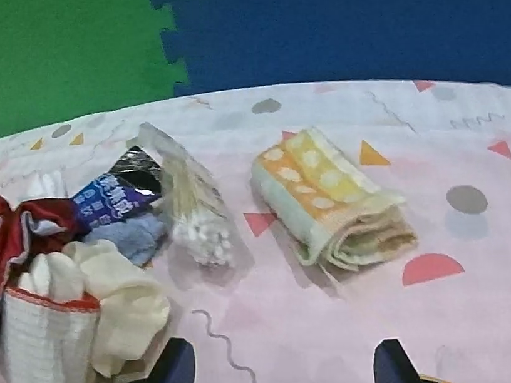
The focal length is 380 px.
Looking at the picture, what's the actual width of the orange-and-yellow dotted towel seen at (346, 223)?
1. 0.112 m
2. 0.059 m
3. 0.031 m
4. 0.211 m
2. 0.059 m
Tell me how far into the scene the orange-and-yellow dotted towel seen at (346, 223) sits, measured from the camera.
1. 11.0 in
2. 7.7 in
2. 7.7 in
